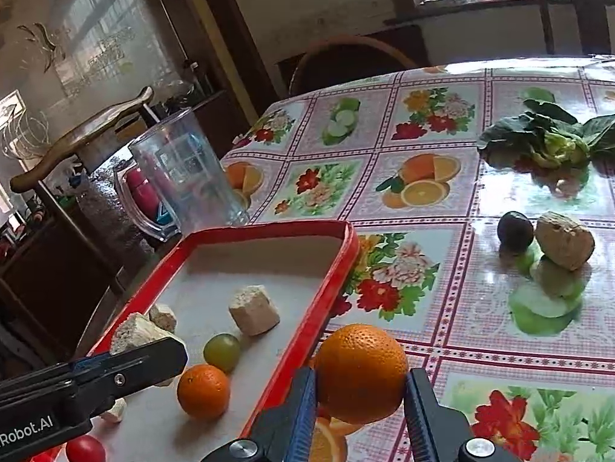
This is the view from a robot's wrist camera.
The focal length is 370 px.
To reach the chunk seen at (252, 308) starting at the dark round fruit seen at (514, 229), which would be the wrong way to move in the image, left or right? Right
Pulled directly away from the camera, would the chunk lead the way ahead of the orange seen at (359, 366)? Yes
Making a collage where they overlap and the real depth order is kept, which of the dark round fruit seen at (514, 229) or the orange seen at (359, 366) goes behind? The dark round fruit
If we keep only the pixel columns to the left of the chunk's center, is the orange seen at (359, 366)'s center kept? No
